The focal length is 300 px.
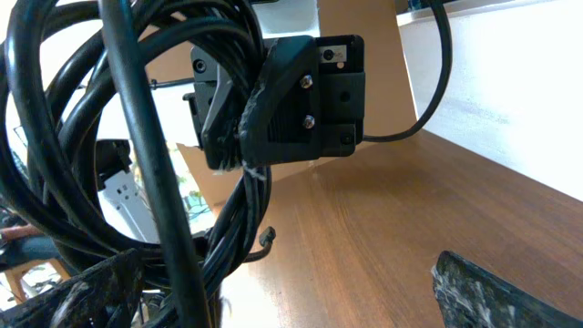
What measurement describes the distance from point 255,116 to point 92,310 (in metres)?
0.073

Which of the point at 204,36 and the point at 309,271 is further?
the point at 309,271

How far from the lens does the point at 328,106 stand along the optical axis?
17.2cm

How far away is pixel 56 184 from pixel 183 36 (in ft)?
0.200

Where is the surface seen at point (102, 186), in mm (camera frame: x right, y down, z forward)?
(-251, 32, 394)

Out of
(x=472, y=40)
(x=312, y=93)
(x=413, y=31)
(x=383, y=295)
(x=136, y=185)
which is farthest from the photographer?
(x=413, y=31)

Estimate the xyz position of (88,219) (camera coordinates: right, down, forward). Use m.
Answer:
(-0.065, 0.018, 0.095)

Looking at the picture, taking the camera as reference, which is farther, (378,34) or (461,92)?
(378,34)

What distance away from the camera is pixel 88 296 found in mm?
70

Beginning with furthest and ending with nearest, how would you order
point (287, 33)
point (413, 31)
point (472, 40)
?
point (413, 31), point (472, 40), point (287, 33)

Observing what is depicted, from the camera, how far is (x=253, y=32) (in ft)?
0.405

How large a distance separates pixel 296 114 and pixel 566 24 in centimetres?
58.3

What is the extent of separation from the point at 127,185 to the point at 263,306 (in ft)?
1.153

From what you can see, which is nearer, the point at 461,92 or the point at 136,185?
the point at 136,185

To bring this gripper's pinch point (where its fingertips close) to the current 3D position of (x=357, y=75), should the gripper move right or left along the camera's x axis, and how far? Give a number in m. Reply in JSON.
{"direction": "right", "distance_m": 0.038}

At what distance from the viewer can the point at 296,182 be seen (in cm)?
102.1

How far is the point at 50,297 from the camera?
6.3cm

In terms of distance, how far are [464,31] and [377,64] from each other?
0.314 m

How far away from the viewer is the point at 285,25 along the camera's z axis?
0.572ft

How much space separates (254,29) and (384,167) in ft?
2.770

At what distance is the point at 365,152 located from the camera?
1041 millimetres

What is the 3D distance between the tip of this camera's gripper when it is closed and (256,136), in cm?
4.7

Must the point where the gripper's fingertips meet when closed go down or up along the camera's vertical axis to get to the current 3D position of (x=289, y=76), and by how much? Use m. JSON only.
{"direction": "up", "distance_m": 0.072}

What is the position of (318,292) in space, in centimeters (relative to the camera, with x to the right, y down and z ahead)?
(5.6, 25.1, 57.2)

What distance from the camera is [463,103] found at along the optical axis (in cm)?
78.8

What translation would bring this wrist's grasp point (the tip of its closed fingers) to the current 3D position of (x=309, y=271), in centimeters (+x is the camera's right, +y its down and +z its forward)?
(4.3, 19.6, 53.5)

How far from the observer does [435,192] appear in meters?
0.718
